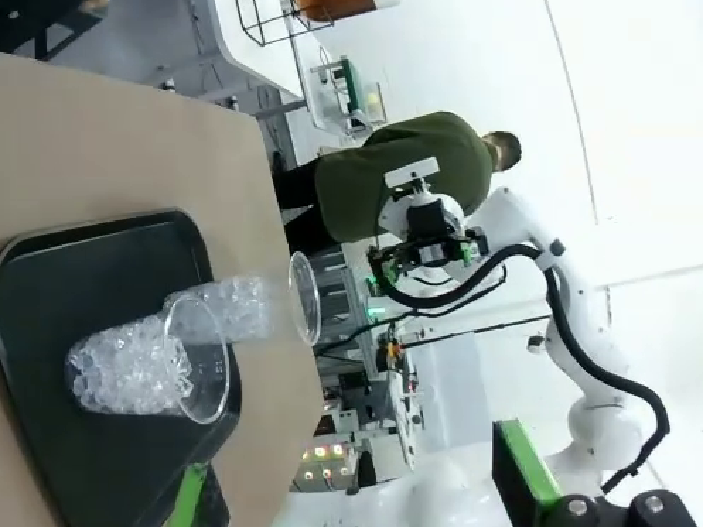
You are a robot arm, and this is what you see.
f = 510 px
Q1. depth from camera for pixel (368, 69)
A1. 11.9 feet.

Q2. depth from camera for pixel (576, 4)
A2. 10.8 feet.

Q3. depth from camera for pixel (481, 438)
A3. 7.6 feet.

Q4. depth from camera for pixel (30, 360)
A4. 1.0 feet.

